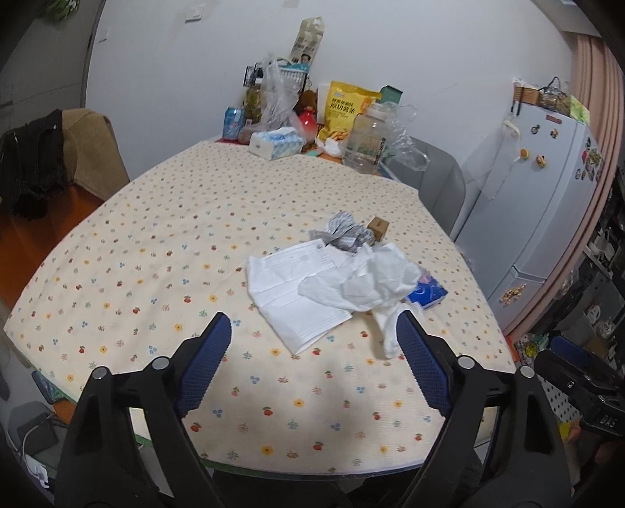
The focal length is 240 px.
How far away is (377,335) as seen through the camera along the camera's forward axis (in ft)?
0.770

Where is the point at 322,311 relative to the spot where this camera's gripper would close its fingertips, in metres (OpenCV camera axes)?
(0.010, 0.022, 0.088)

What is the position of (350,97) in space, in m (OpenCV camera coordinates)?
(0.146, -0.590, 0.782)

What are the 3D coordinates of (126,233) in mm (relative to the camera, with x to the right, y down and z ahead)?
(-252, -24, 254)

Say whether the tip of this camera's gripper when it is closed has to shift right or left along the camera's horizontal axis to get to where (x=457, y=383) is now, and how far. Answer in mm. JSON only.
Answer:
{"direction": "right", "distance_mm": 49}

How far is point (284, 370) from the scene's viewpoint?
0.183m

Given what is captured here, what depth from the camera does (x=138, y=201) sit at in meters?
0.313

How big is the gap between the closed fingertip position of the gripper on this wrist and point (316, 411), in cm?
9.5

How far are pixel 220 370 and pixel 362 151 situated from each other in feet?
2.252

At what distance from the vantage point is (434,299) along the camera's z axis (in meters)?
0.278

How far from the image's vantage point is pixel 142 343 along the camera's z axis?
0.517ft

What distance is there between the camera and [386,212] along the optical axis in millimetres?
503

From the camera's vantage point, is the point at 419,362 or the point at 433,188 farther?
the point at 433,188

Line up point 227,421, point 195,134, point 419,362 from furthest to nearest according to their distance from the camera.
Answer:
point 195,134 > point 227,421 > point 419,362

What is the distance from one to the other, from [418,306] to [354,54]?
1.137 metres

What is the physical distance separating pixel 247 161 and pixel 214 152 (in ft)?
0.353

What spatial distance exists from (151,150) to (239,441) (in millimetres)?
1464

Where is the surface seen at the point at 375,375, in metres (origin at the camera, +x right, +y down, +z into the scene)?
(0.058, 0.115, 0.195)

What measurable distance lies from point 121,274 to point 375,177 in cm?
68.7

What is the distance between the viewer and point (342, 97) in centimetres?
78.8

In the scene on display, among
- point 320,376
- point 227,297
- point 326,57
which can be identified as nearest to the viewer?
point 320,376

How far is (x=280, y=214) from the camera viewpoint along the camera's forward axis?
38.0 cm

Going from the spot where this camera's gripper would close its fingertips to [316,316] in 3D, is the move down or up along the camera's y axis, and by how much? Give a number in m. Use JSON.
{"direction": "down", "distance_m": 0.025}

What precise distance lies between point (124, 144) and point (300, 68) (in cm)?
112.2

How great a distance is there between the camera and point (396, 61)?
83.1cm

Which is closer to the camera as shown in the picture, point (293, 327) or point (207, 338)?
point (207, 338)

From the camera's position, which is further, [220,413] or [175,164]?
[175,164]
